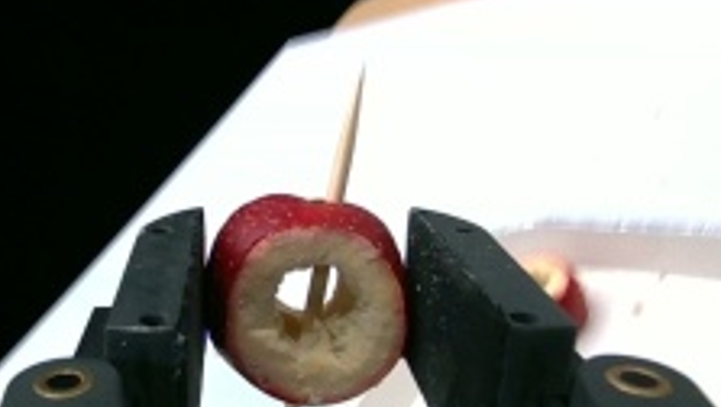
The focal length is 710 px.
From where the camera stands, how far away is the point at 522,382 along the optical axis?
7.2 centimetres

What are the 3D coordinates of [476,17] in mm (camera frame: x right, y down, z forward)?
(69, -115, 455)

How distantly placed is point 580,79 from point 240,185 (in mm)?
219

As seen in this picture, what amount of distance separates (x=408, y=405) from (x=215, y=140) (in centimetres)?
35.7

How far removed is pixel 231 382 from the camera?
0.313m

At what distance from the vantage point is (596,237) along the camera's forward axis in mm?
243

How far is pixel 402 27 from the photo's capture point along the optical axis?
51.1 cm

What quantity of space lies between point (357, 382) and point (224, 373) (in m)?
0.254

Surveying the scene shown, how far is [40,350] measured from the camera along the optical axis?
445 millimetres

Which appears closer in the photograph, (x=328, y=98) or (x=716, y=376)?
(x=716, y=376)

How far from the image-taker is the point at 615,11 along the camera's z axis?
1.218 ft

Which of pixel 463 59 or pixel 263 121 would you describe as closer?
pixel 463 59

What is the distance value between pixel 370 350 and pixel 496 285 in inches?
0.62

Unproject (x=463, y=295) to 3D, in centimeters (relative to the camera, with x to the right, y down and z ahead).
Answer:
(1.1, 1.0, 8.2)

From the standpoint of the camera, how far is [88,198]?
1139 millimetres

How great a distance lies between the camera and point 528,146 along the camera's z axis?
1.070ft

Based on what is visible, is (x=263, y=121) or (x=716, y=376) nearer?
(x=716, y=376)

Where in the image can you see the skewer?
[347, 143]
